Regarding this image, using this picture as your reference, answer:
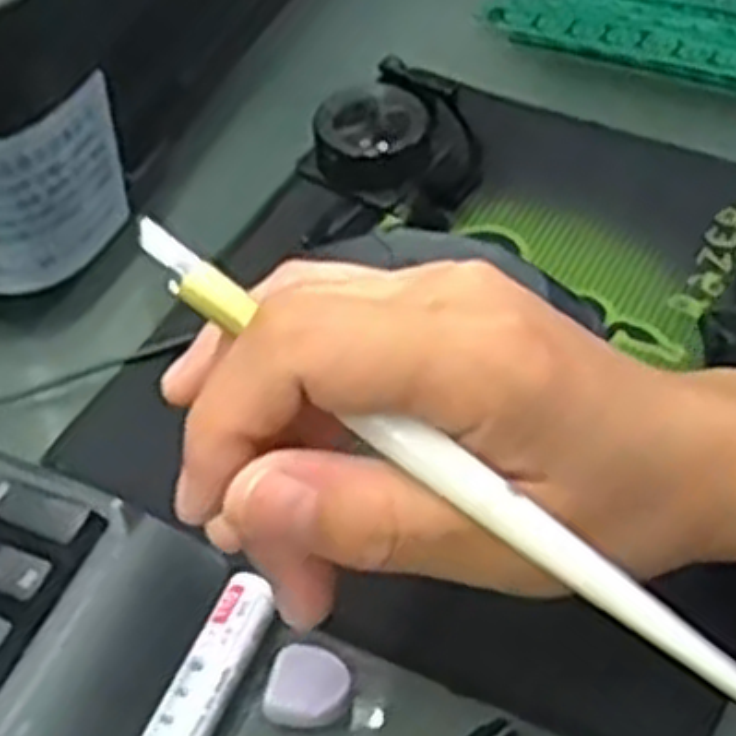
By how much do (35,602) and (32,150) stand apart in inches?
5.66

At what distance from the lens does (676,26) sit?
1.721 feet

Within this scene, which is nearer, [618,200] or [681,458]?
[681,458]

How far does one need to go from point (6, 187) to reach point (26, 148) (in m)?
0.01

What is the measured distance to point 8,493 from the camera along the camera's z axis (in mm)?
346

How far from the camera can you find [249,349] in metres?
0.24

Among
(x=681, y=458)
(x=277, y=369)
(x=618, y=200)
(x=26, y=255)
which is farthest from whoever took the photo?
(x=618, y=200)

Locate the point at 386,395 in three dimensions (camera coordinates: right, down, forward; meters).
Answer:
(0.004, 0.005, 0.239)

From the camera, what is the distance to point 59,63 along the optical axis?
1.291 feet

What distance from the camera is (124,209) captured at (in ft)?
1.46

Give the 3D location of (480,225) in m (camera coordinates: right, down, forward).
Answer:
(0.041, -0.052, 0.460)

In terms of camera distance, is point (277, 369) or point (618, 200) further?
point (618, 200)

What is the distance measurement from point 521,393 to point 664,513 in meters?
0.05

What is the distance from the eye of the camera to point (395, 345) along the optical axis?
0.24m

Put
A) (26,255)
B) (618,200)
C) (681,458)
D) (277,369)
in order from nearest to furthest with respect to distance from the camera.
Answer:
(277,369) < (681,458) < (26,255) < (618,200)

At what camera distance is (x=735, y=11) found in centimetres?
52.7

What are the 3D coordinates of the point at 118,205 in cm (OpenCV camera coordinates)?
(-8.6, -5.6, 44.0)

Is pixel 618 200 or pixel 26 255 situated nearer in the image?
pixel 26 255

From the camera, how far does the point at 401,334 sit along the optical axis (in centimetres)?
24.0

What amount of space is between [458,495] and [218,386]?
50mm

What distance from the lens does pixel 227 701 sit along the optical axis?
1.061 feet

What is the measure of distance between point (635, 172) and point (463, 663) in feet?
0.78

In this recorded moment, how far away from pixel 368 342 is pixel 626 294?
22.0cm
